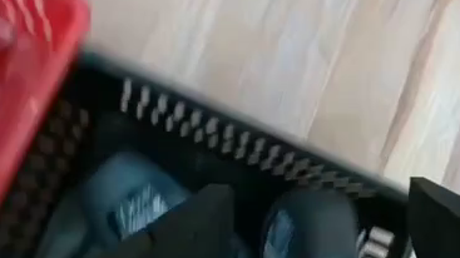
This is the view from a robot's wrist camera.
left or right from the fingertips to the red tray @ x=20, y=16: left
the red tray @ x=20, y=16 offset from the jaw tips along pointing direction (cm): 6.1
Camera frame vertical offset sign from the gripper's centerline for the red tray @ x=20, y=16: up
